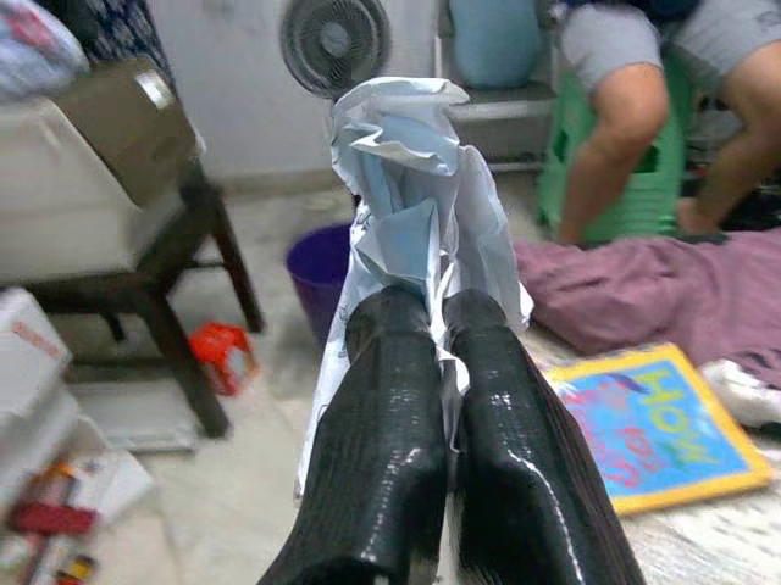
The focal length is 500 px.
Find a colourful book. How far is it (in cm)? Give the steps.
Pixel: (659, 427)
Opposite edges: (621, 353), (699, 500)
Size in pixels = sqrt((699 - 621)**2 + (500 - 353)**2) = 166 px
Physical size ~ 16.6 cm
Depth = focal length * physical size / size in pixels = 500 * 16.6 / 166 = 50.0 cm
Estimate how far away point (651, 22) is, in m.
1.014
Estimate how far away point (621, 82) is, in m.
0.933
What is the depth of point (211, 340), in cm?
110.6
